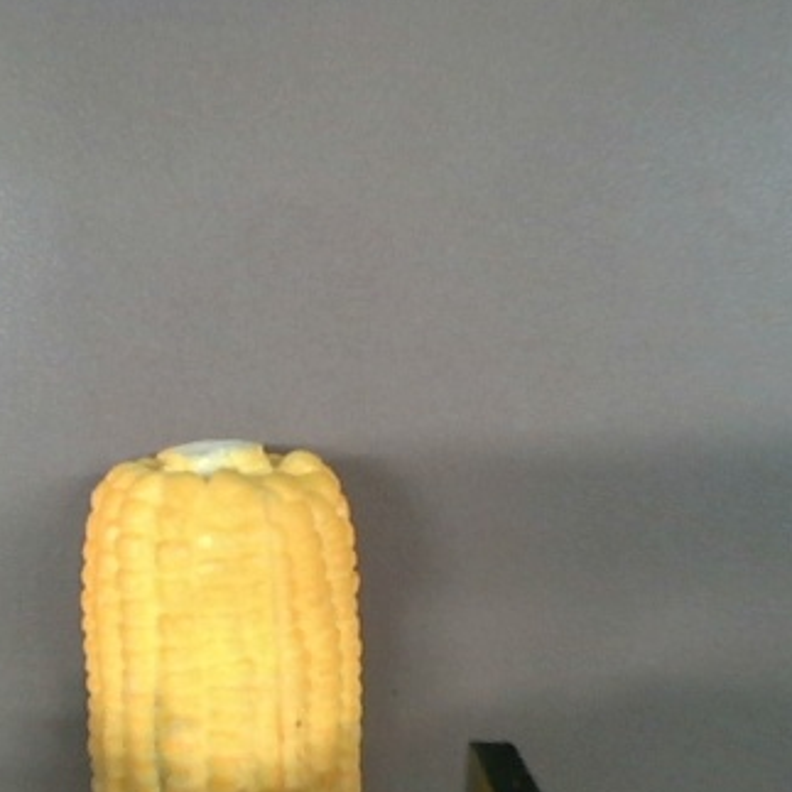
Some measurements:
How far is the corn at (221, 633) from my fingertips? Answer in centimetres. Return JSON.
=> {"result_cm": 2.5}
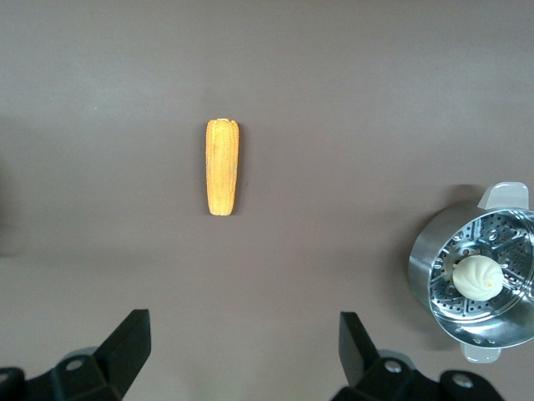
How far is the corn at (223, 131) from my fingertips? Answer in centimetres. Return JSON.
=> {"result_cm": 37.4}
